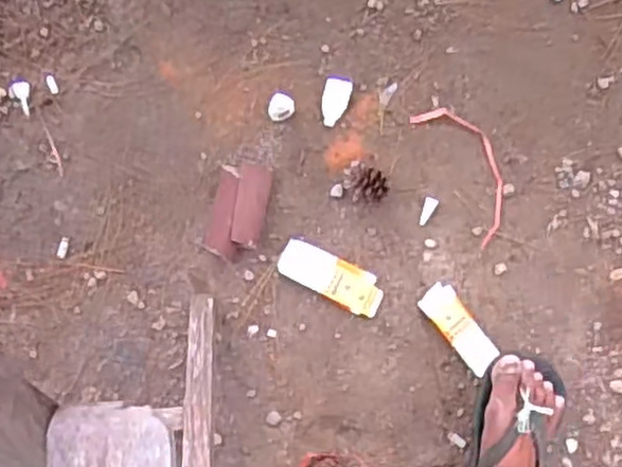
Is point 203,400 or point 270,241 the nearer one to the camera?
point 203,400

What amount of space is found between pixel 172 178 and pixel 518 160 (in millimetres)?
445

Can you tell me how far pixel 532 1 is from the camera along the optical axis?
0.99 m

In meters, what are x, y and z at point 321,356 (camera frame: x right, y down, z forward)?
(0.014, 0.156, 0.952)

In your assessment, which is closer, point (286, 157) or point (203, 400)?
point (203, 400)

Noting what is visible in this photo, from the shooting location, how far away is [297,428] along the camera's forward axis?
0.95 metres

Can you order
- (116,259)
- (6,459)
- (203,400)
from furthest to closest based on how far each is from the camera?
1. (116,259)
2. (203,400)
3. (6,459)

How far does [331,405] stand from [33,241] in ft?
1.38

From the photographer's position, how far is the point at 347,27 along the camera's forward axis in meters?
0.97

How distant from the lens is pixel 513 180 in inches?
38.12

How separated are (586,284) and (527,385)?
0.669ft

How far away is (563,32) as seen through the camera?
3.217 feet

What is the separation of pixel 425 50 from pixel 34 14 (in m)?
0.49

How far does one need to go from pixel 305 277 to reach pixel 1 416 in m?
0.65

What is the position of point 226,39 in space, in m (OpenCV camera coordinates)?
(-0.106, -0.244, 0.961)

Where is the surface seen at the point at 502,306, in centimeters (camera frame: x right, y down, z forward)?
(24.8, 9.5, 95.9)

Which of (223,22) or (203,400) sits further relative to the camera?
(223,22)

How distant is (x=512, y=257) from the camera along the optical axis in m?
0.96

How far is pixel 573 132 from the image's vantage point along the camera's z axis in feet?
3.19

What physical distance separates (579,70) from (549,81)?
0.141 ft

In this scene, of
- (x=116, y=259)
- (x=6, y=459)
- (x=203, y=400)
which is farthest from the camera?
(x=116, y=259)

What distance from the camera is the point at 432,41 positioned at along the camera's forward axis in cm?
97.6

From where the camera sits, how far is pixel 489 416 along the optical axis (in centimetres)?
83.4
